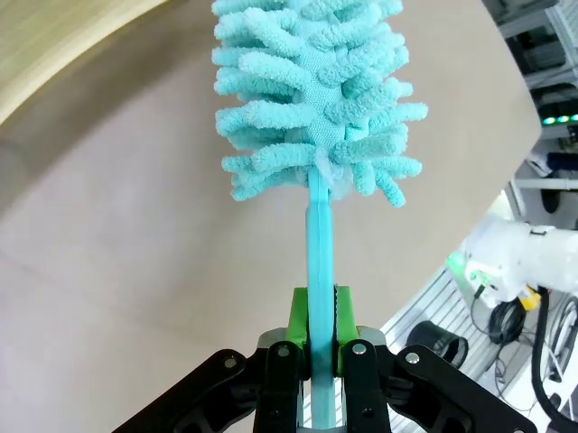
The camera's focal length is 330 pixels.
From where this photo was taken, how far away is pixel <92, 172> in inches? 11.0
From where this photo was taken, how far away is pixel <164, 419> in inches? 3.1
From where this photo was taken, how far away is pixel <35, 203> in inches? 10.3
